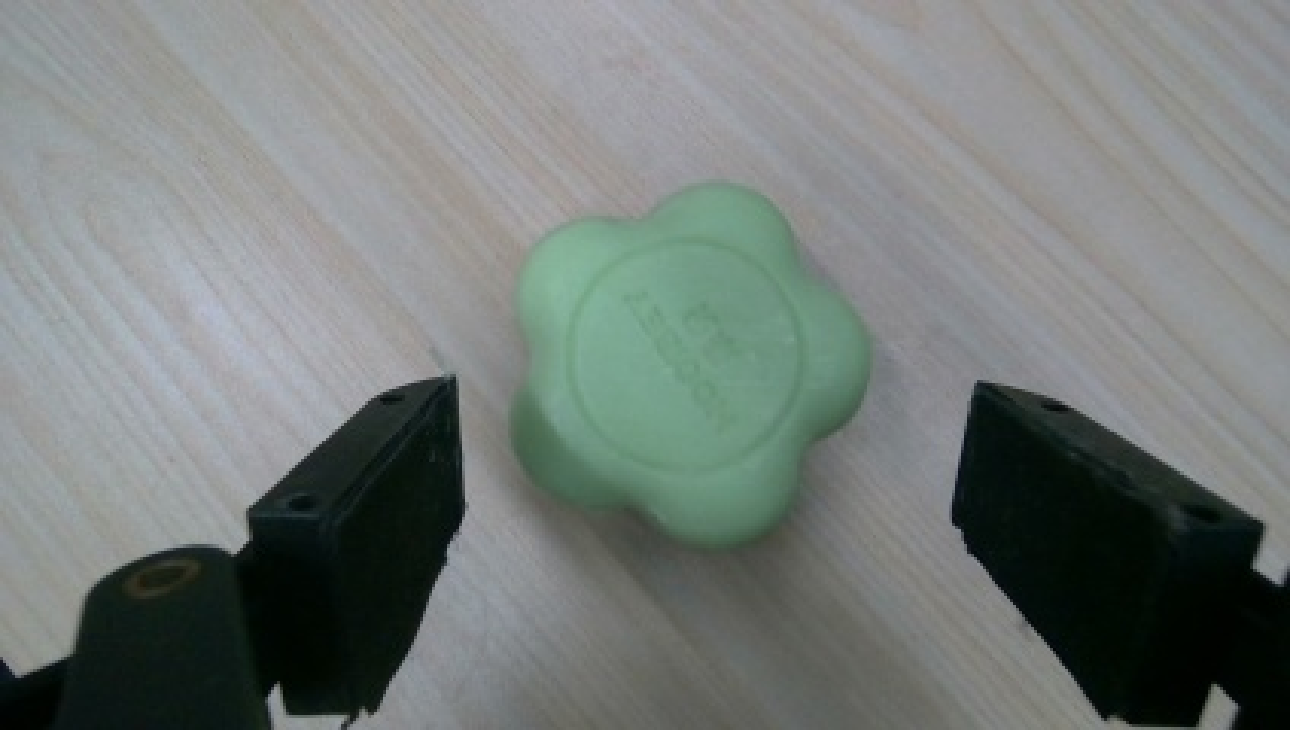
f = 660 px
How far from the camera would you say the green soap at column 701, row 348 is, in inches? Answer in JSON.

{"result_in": 4}

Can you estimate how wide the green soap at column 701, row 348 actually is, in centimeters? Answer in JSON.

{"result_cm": 6}

